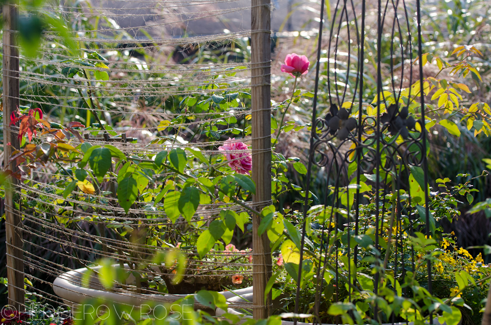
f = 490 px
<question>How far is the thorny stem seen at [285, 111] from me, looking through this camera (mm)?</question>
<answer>1093 mm</answer>
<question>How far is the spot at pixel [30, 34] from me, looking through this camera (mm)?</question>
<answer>511 mm</answer>
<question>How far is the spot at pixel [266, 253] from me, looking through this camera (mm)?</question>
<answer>995 mm</answer>
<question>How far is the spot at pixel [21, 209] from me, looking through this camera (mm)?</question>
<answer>1259 mm</answer>
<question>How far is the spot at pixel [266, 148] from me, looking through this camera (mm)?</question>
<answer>985 mm</answer>
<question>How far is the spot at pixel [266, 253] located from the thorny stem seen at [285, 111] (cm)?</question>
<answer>31.8 cm</answer>
